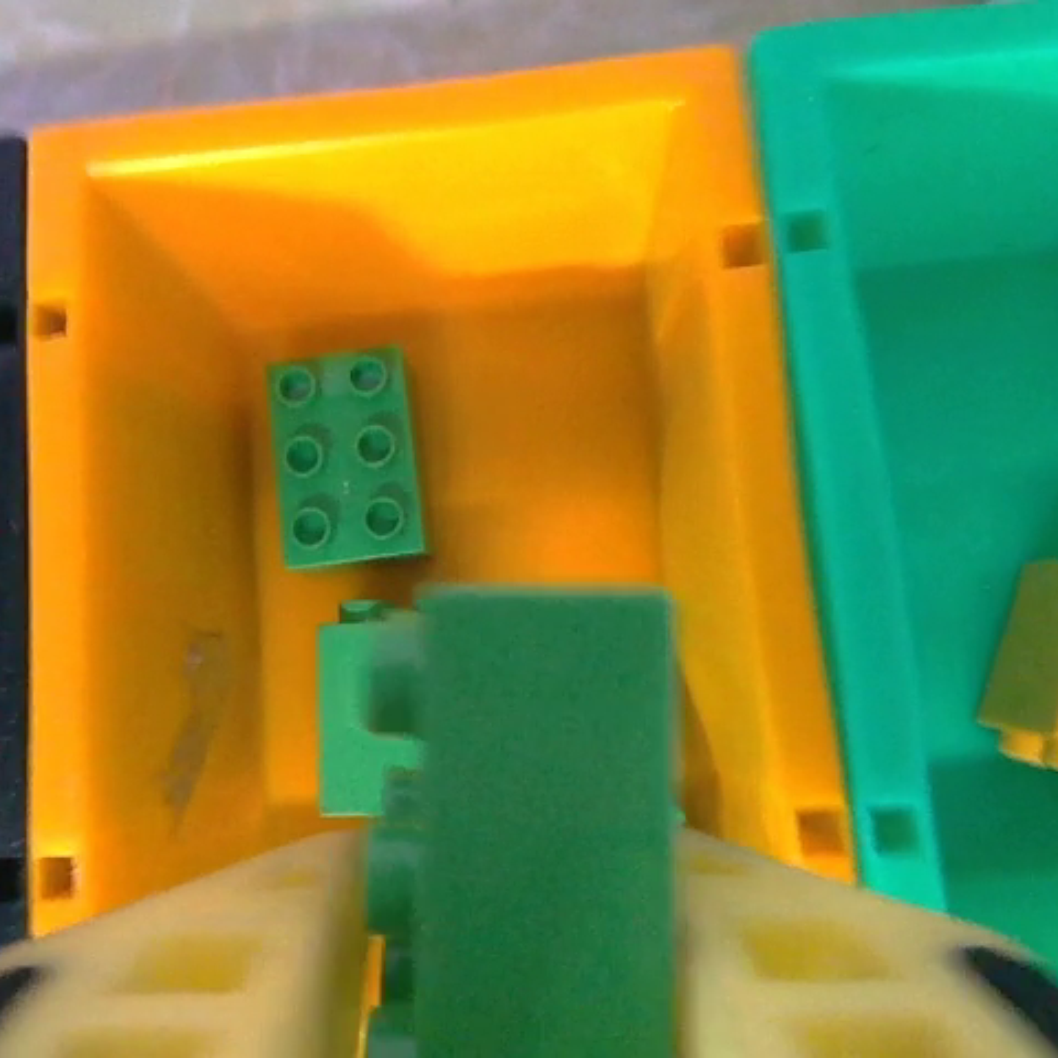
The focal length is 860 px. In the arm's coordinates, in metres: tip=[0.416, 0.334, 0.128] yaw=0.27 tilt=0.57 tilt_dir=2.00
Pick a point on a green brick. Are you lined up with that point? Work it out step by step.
Green brick: pixel (344, 439)
Going straight down, the gripper lands at: (496, 866)
Gap right in the picture ≈ -0.041 m
Gap up in the picture ≈ 0.070 m
Picture right, in the arm's axes = (cos(yaw), sin(yaw)) = (cos(0.27), sin(0.27)) = (0.964, 0.267)
Picture up, in the arm's axes = (-sin(yaw), cos(yaw)) = (-0.267, 0.964)
Move = gap right · picture right + gap up · picture up = -0.041 · (0.964, 0.267) + 0.070 · (-0.267, 0.964) = (-0.058, 0.057) m
Target = tip + move = (0.416, 0.334) + (-0.058, 0.057) = (0.358, 0.391) m
Distance to move = √((-0.058)² + 0.057²) = 0.081 m
Lined up (within 0.02 m)? 0.081 ≥ 0.02, so no
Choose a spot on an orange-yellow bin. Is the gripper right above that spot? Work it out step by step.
Orange-yellow bin: pixel (549, 230)
Going straight down, the gripper lands at: (496, 866)
Gap right in the picture ≈ 0.008 m
Gap up in the picture ≈ 0.107 m
Picture right, in the arm's axes = (cos(yaw), sin(yaw)) = (cos(0.27), sin(0.27)) = (0.964, 0.267)
Picture up, in the arm's axes = (-sin(yaw), cos(yaw)) = (-0.267, 0.964)
Move = gap right · picture right + gap up · picture up = 0.008 · (0.964, 0.267) + 0.107 · (-0.267, 0.964) = (-0.021, 0.105) m
Target = tip + move = (0.416, 0.334) + (-0.021, 0.105) = (0.395, 0.439) m
Distance to move = √((-0.021)² + 0.105²) = 0.107 m
Lined up (within 0.02 m)? 0.107 ≥ 0.02, so no
